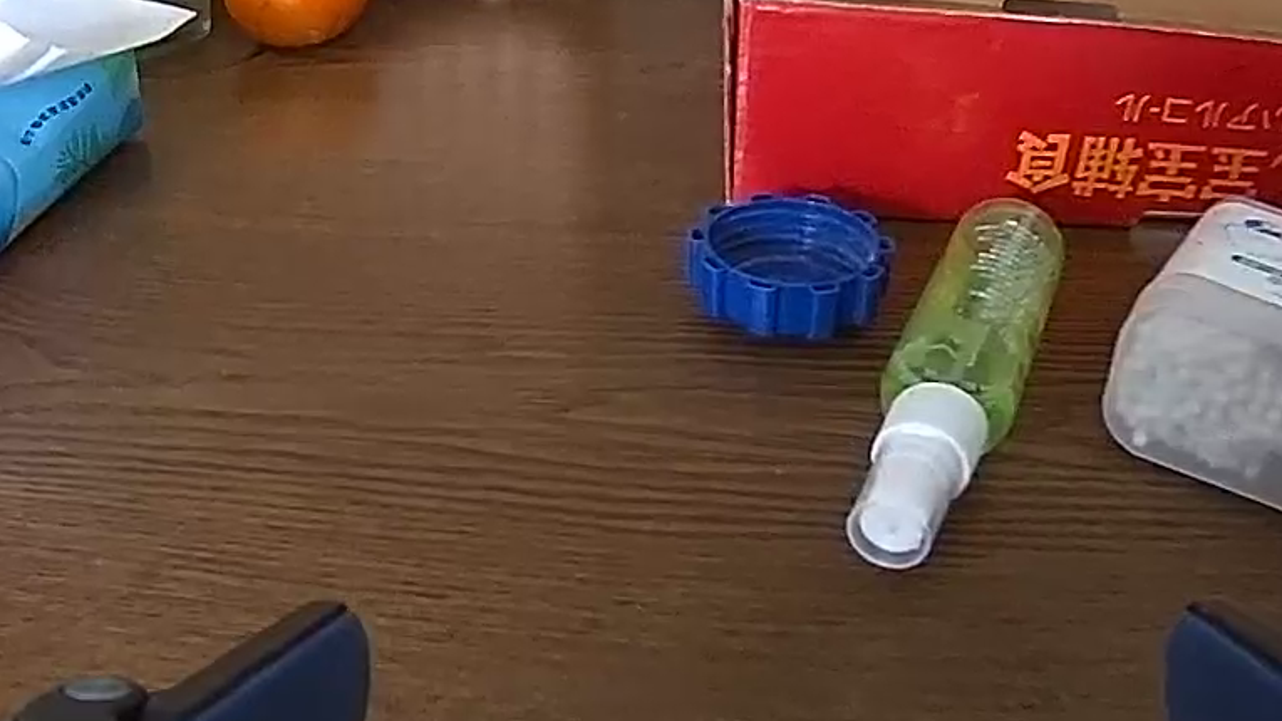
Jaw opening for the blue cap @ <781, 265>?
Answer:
roughly 5 cm
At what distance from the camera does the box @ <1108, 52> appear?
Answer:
roughly 36 cm
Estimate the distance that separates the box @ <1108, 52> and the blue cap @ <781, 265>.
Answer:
roughly 12 cm
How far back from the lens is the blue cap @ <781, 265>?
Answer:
roughly 35 cm
